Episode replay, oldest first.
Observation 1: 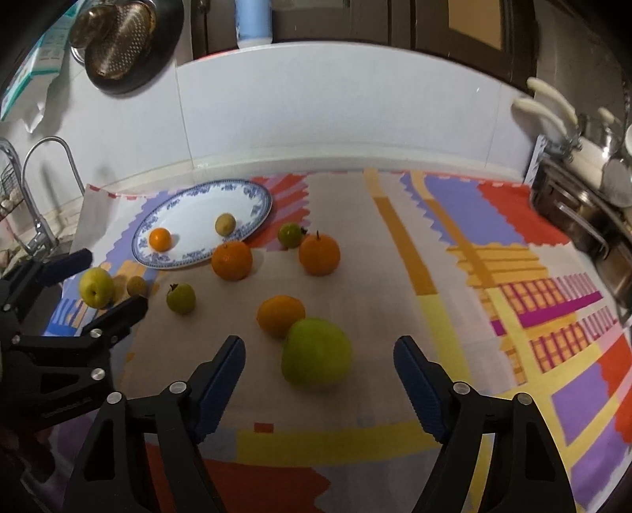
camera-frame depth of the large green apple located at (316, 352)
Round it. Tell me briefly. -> 14 cm or so.
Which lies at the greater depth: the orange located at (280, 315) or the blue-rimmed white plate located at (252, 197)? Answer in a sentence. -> It would be the blue-rimmed white plate.
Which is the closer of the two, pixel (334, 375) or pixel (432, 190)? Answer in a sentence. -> Pixel (334, 375) is closer to the camera.
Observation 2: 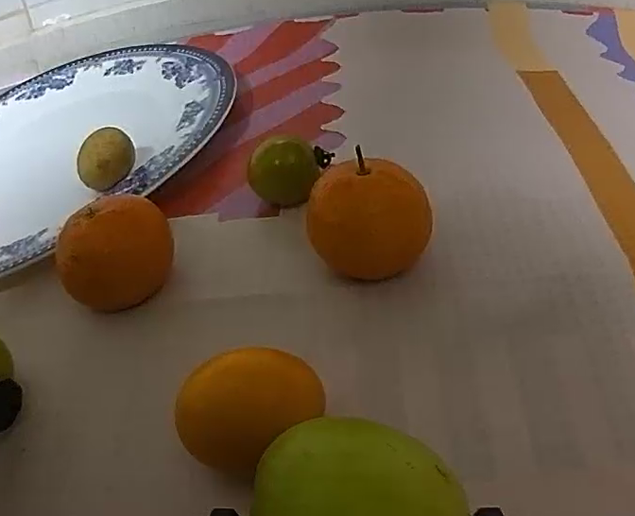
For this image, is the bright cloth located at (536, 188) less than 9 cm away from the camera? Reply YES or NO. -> NO.
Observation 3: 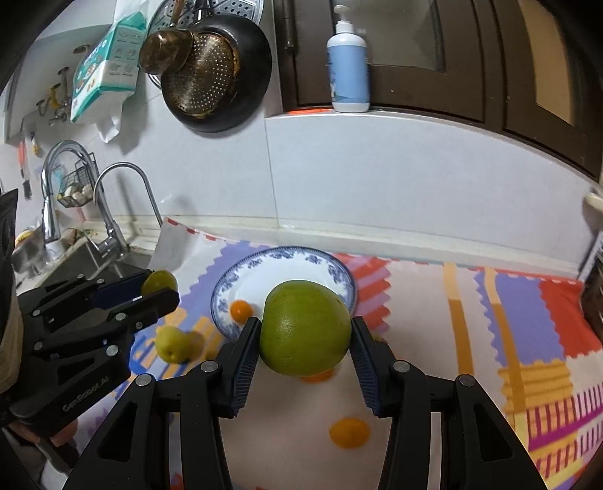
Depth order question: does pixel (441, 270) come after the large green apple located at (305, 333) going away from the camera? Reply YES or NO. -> YES.
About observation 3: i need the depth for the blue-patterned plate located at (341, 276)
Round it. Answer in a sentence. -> It's 35 cm away.
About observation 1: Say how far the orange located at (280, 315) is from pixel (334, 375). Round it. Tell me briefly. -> Close to 6 cm.
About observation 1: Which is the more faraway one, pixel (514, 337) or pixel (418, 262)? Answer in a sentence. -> It's pixel (418, 262).
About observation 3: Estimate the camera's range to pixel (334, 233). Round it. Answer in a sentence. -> I'd estimate 40 cm.
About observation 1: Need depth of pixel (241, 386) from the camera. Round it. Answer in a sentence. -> It's about 16 cm away.
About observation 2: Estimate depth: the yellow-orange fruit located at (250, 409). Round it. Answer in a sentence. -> The camera is 13 cm from the yellow-orange fruit located at (250, 409).
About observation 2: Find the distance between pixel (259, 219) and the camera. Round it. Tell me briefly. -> About 22 cm.
